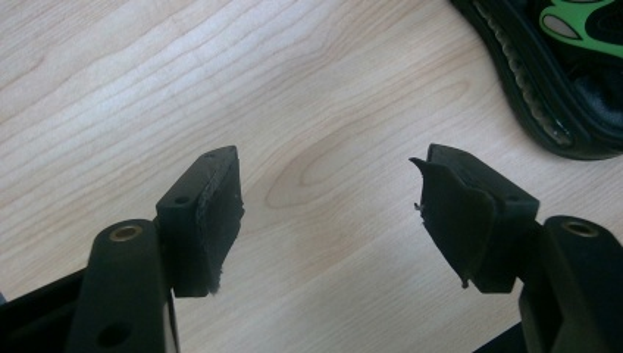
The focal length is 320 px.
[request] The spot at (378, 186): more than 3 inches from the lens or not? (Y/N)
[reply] Y.
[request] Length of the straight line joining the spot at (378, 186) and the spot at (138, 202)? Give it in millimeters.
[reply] ~129 millimeters
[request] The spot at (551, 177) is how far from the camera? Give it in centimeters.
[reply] Looks like 17 centimeters.
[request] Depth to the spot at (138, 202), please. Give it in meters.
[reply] 0.17 meters or so.
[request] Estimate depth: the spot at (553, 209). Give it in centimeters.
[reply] I'd estimate 17 centimeters.
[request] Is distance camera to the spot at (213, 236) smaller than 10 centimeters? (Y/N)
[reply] Y.
